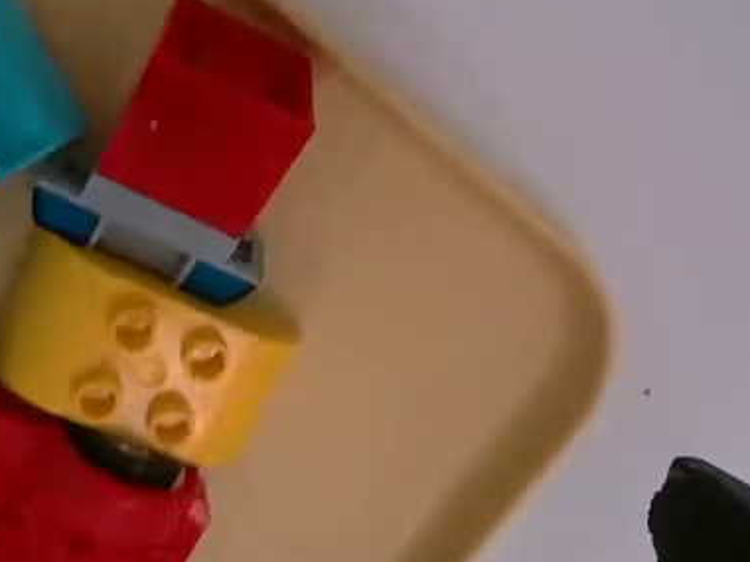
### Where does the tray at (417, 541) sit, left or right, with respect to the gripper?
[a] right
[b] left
a

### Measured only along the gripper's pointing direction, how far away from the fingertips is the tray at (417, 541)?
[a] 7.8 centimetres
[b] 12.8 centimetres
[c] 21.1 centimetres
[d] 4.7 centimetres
a

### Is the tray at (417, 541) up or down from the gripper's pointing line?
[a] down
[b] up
a

